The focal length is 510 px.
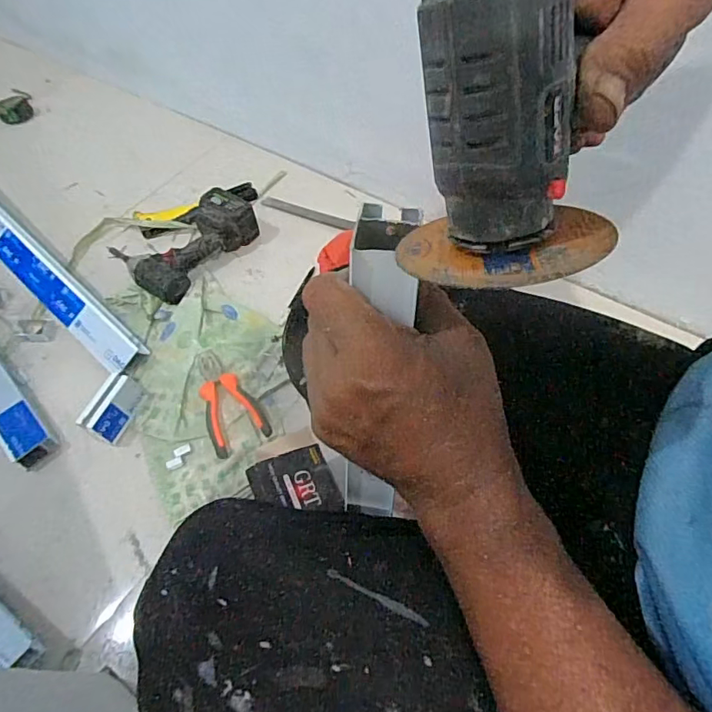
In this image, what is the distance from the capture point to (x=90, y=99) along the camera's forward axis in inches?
53.53

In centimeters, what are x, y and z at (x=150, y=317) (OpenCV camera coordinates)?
(-36.6, -6.9, 90.4)

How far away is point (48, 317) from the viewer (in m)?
0.91

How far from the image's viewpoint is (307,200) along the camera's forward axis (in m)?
1.09

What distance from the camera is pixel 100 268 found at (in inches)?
39.72

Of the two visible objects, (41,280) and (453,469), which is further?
(41,280)

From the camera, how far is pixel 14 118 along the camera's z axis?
128.9 cm

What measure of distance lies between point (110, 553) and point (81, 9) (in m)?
1.23

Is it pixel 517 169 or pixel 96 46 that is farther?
pixel 96 46

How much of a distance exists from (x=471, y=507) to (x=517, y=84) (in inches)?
6.96

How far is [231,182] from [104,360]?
0.51 meters

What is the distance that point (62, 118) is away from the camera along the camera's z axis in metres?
1.30

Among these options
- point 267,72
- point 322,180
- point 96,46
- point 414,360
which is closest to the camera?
point 414,360

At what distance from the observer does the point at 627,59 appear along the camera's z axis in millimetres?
191

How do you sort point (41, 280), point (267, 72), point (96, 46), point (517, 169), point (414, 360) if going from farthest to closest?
point (96, 46), point (267, 72), point (41, 280), point (414, 360), point (517, 169)

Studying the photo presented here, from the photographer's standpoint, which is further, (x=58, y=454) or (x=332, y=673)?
(x=58, y=454)

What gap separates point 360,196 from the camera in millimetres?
1092

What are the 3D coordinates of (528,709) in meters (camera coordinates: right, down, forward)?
(0.071, 0.146, 0.210)

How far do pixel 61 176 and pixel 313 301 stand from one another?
1172 mm

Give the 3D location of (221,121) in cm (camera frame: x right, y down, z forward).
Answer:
(-31.9, -55.3, 119.9)

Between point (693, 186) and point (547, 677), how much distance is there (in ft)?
2.38

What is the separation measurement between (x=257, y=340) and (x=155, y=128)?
28.98 inches

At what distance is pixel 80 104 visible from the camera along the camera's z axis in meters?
1.35
